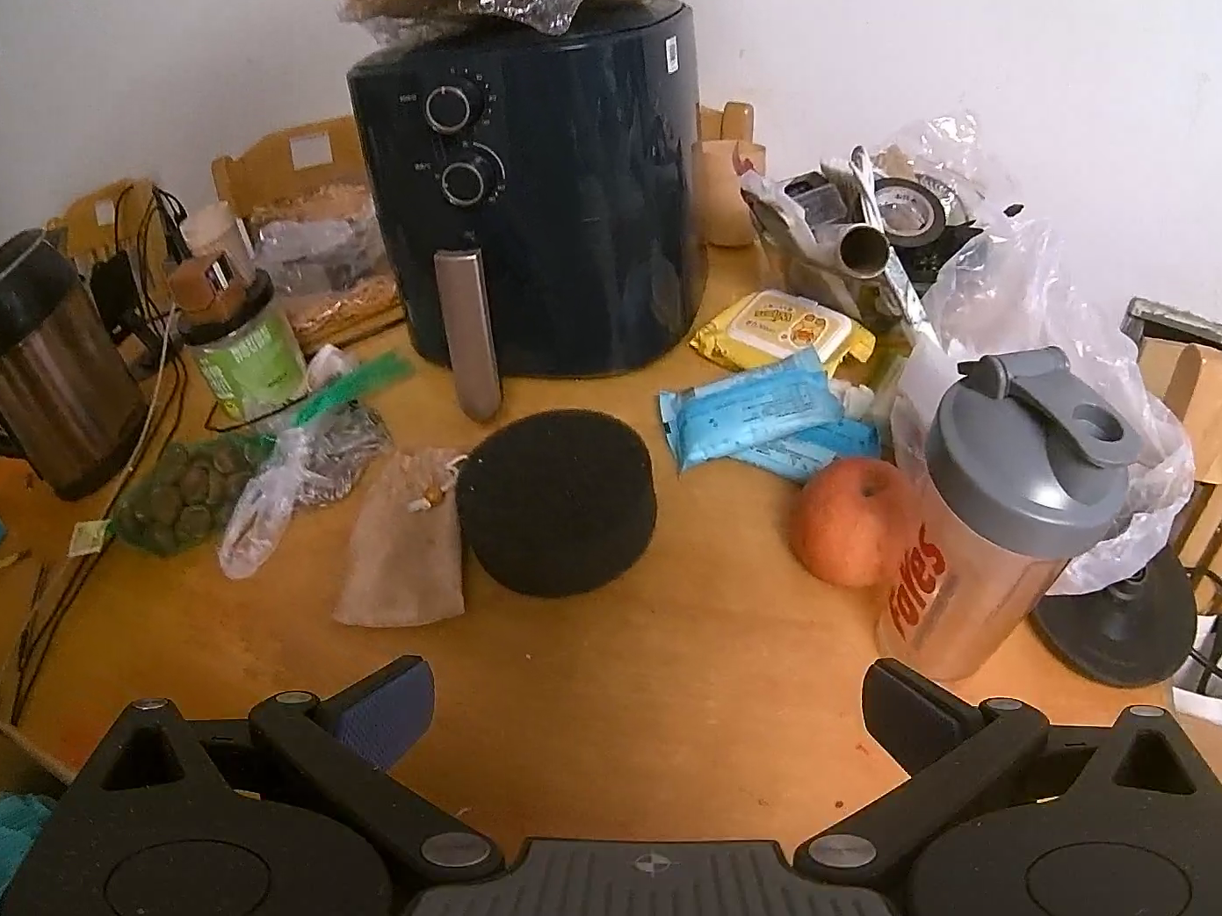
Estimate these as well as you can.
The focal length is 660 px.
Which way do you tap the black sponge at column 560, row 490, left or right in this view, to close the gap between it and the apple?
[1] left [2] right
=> [2] right
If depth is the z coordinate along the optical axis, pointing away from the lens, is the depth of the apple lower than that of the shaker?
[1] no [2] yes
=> [1] no
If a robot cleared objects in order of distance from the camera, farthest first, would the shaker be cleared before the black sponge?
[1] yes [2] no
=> [2] no
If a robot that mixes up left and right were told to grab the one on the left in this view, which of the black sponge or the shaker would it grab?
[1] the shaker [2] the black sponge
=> [1] the shaker
